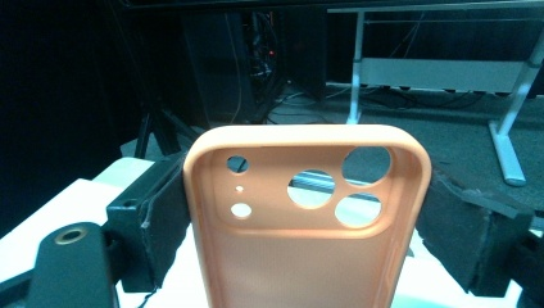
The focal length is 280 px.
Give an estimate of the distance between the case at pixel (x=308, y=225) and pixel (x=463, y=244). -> 1.8 inches
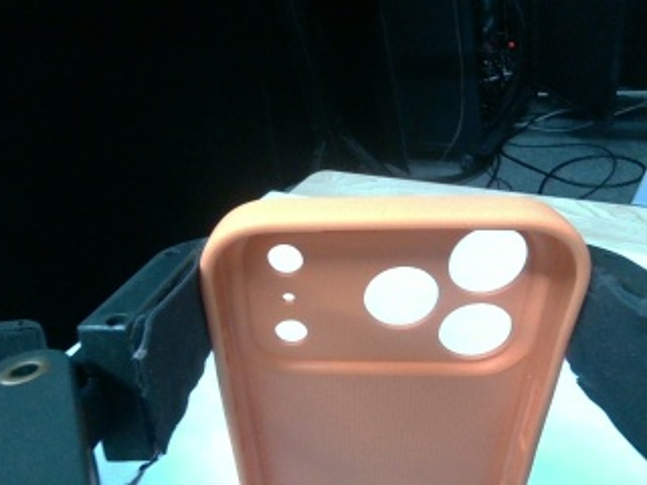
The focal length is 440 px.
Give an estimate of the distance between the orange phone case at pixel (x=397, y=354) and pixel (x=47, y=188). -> 41.4 inches
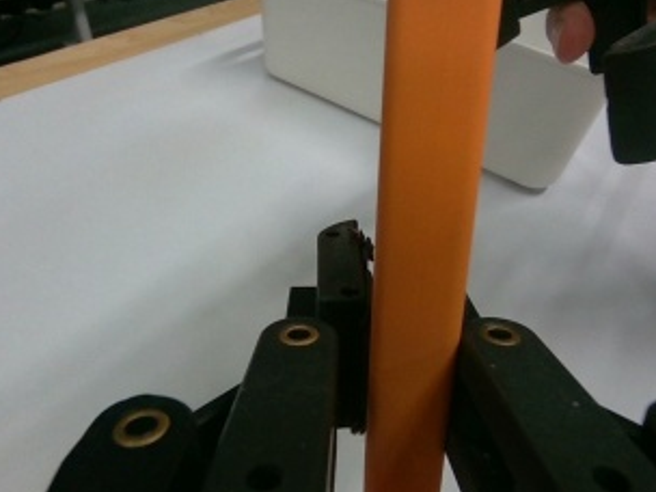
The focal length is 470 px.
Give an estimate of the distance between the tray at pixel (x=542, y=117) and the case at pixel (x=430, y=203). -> 10.7 inches
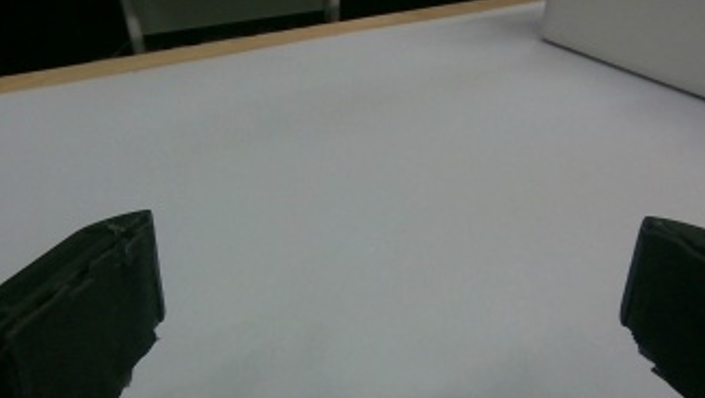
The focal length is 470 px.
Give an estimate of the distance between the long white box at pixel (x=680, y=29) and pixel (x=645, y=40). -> 1.1 inches
